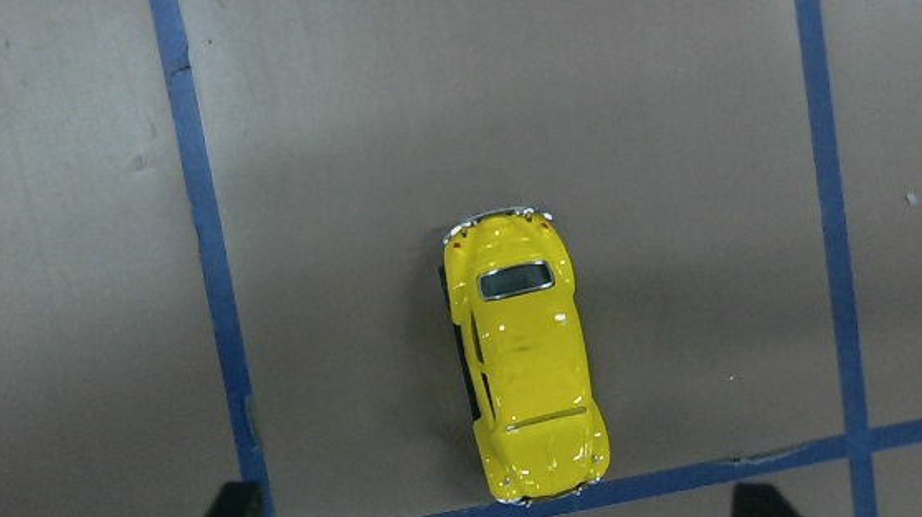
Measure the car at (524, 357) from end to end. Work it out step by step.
True size ≈ 10.8 cm
Edges: (494, 212), (553, 496)
Size in the image = √((553 − 494)² + (496 − 212)²) = 290 px
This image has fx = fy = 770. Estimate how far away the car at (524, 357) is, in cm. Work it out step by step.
Distance from the camera = focal length × true size / size in the image = 770 × 10.8 / 290 = 28.7 cm
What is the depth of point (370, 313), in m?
0.296
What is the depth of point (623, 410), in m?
0.305
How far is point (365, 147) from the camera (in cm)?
29.0
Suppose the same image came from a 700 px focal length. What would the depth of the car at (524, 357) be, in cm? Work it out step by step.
Distance from the camera = focal length × true size / size in the image = 700 × 10.8 / 290 = 26.1 cm
